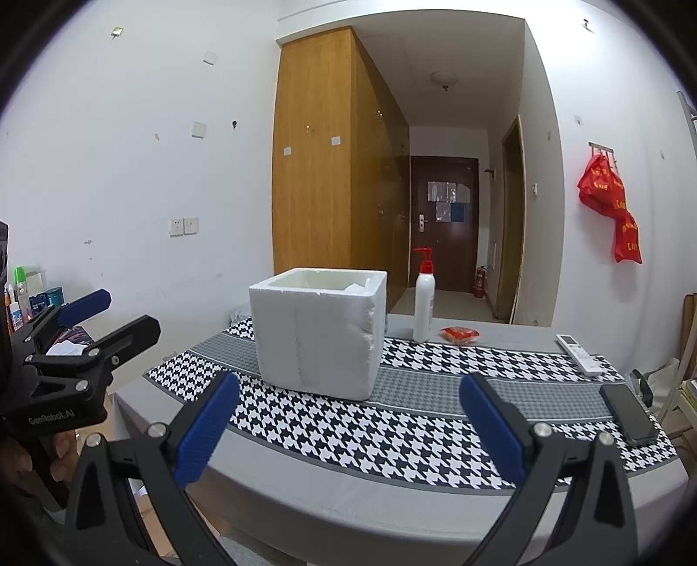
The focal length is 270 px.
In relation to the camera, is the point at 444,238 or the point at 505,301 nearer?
the point at 505,301

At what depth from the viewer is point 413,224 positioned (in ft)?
12.642

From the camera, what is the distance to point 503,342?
537mm

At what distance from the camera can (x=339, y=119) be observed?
4.700 feet

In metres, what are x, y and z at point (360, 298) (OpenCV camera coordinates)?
(0.013, 0.002, 0.326)

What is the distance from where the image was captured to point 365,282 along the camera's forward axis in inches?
18.80

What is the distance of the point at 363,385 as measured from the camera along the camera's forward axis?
1.175ft

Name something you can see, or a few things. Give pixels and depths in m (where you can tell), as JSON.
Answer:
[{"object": "dark phone", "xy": [627, 413]}, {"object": "white foam box", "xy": [317, 335], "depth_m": 0.350}, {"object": "small red packet", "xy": [459, 334], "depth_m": 0.541}, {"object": "white remote", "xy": [579, 348]}]

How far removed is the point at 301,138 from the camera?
1.555 m

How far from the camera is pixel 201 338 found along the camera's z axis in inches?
51.02

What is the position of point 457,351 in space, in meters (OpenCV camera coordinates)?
(0.222, 0.113, 0.511)

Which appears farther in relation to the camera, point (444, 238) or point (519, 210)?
point (444, 238)

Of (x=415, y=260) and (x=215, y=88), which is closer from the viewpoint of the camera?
(x=215, y=88)

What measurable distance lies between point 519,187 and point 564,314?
174.4 centimetres

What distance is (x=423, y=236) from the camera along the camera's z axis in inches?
151.35

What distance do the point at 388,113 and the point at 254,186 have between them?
172.7cm

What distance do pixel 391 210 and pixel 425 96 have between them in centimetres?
152.3

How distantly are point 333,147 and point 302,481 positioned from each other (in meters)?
1.709
